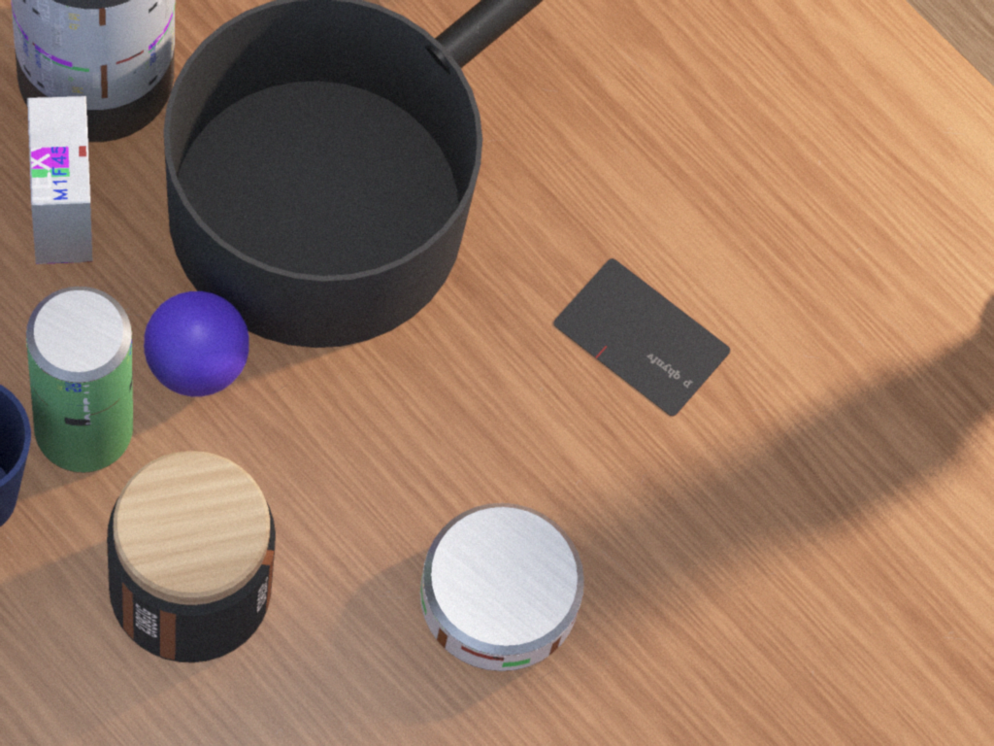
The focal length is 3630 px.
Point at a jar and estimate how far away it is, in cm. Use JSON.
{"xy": [190, 557], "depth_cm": 182.7}
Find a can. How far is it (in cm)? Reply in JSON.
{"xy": [501, 587], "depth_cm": 190.6}
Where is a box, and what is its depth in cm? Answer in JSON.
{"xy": [59, 180], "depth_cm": 192.9}
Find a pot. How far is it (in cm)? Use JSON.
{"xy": [326, 163], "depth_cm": 202.8}
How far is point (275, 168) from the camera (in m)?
2.024
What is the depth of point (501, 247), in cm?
202.1
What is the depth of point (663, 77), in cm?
207.2
